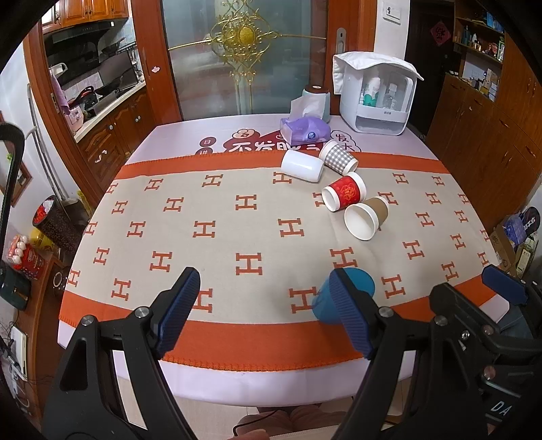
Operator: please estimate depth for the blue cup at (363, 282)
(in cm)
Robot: 24.7cm
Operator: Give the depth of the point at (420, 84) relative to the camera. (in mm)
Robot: 2052mm
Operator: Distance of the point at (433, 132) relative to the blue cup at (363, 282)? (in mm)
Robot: 2660mm
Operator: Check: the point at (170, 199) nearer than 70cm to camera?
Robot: yes
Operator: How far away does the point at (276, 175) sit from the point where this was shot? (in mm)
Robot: 554mm
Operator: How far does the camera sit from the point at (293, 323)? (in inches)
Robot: 12.4in
